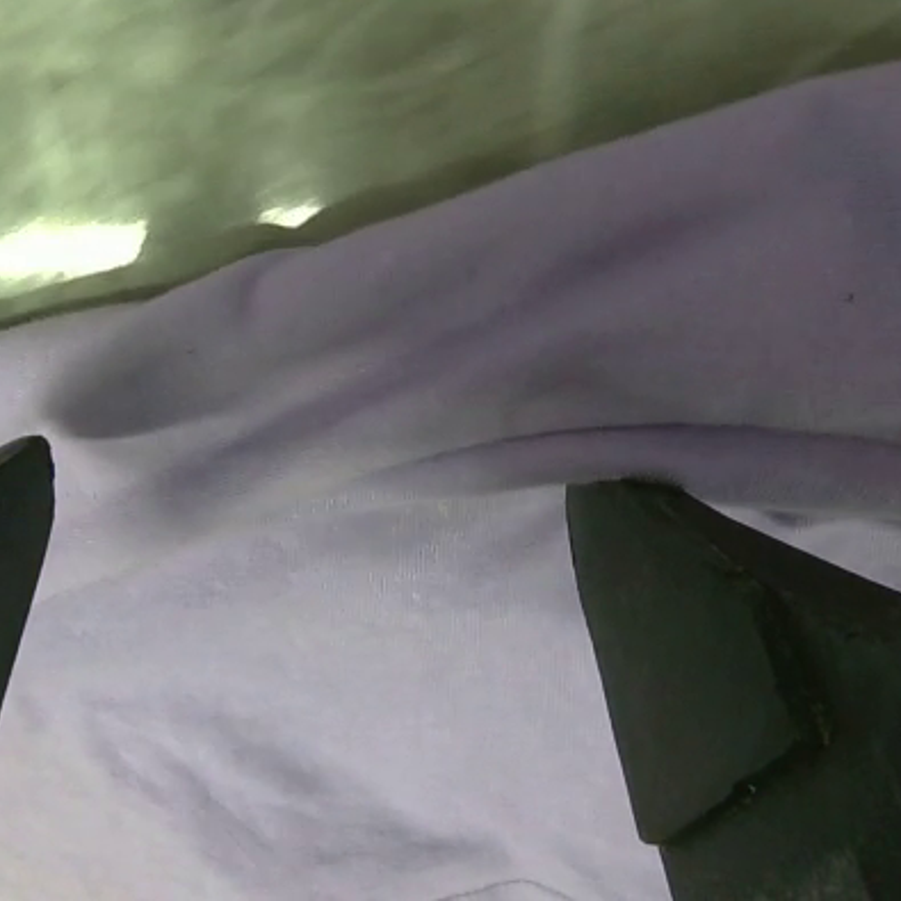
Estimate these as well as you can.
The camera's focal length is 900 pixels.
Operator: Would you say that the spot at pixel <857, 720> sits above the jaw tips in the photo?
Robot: Nope
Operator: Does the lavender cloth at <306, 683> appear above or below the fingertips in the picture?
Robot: Below
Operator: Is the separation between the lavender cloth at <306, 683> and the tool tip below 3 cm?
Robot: Nope
